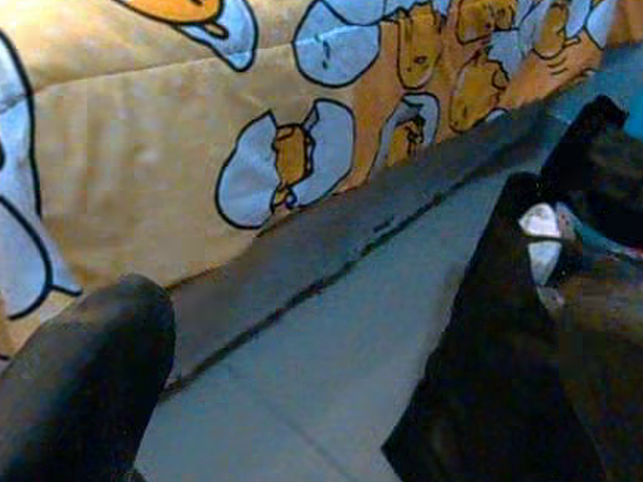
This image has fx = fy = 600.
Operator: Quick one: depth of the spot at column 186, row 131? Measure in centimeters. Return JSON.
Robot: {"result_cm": 54.0}
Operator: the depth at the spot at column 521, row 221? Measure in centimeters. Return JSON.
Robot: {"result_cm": 83.8}
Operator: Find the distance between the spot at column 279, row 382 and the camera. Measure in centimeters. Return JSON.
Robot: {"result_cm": 91.4}
